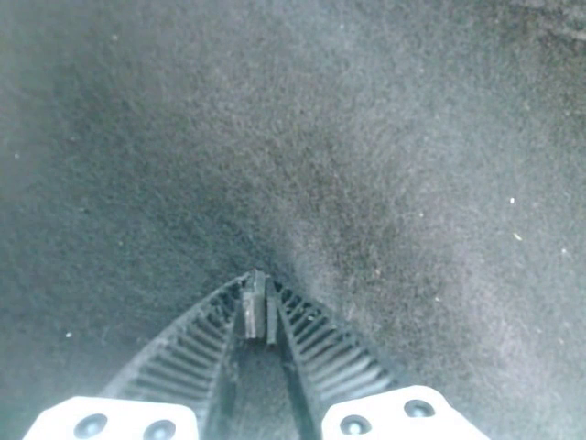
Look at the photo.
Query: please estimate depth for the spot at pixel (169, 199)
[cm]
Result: 13.3 centimetres
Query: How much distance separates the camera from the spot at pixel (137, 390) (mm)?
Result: 84 millimetres
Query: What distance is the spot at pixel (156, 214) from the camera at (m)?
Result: 0.133 metres
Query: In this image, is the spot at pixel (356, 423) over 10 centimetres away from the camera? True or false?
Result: False
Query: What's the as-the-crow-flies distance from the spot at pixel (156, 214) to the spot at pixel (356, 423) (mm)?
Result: 89 millimetres
